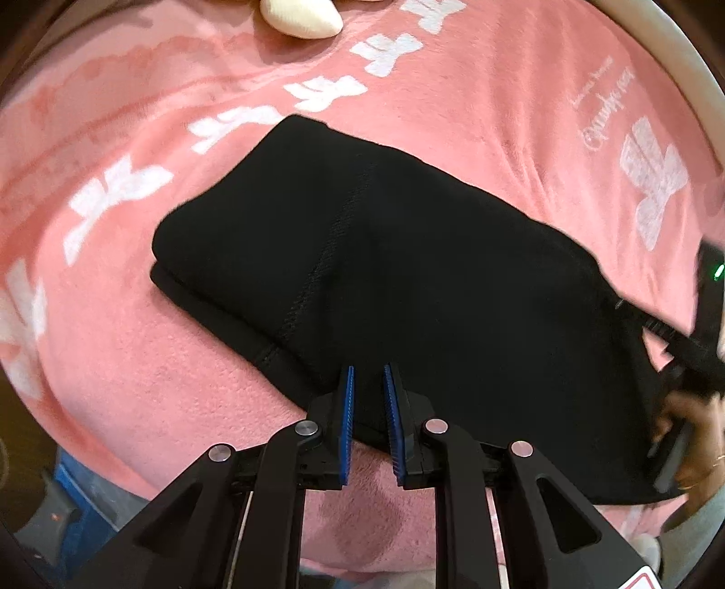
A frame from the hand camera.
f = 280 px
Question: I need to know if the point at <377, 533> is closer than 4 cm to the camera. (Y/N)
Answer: N.

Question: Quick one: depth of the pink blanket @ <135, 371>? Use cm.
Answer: 10.5 cm.

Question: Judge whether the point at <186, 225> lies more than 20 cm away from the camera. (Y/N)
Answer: N.

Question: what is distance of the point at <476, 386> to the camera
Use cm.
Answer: 12.3 cm.

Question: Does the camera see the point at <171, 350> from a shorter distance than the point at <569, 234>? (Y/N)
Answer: Y.

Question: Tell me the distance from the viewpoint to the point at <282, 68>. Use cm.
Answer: 29.1 cm.

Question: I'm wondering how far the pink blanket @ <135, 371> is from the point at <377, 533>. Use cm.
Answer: 14.6 cm.

